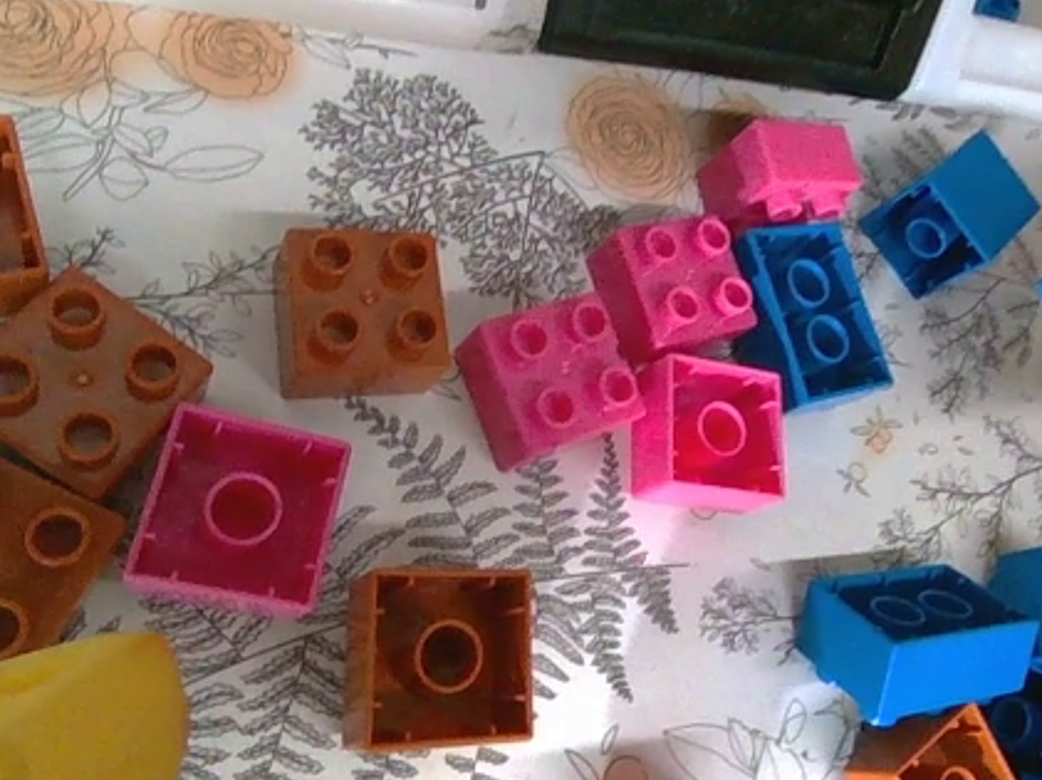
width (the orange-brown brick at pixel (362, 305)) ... 33 millimetres
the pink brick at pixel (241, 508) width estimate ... 31 millimetres
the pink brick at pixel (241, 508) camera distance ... 174 millimetres
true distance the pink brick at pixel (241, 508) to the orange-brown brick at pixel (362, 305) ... 47 millimetres
